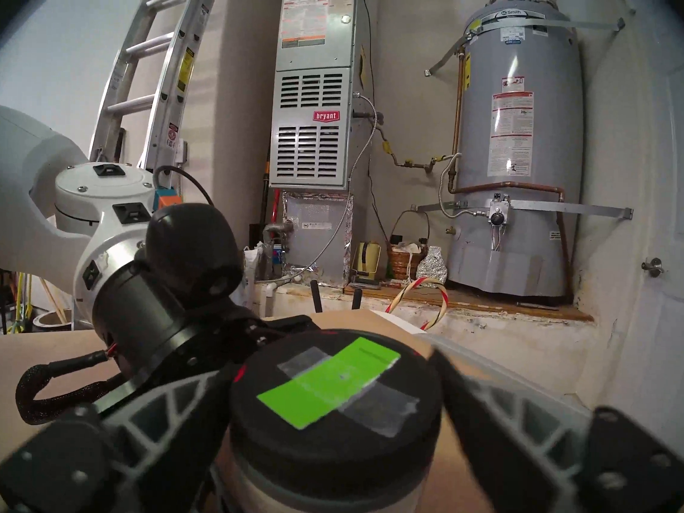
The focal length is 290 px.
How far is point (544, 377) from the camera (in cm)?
120.4
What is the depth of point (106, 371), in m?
0.22
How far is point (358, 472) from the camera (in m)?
0.07
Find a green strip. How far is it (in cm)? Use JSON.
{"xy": [310, 396], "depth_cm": 8.8}
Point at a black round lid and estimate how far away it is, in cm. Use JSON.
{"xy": [334, 458], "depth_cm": 7.2}
